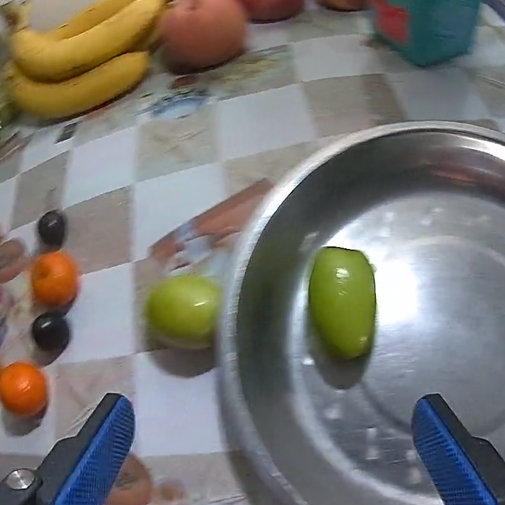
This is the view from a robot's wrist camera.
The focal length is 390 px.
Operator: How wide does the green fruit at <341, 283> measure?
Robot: 0.033 metres
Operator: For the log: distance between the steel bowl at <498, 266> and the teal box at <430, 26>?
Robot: 0.180 metres
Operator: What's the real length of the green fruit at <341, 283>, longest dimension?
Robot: 0.054 metres
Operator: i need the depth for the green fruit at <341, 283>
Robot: 0.185 metres
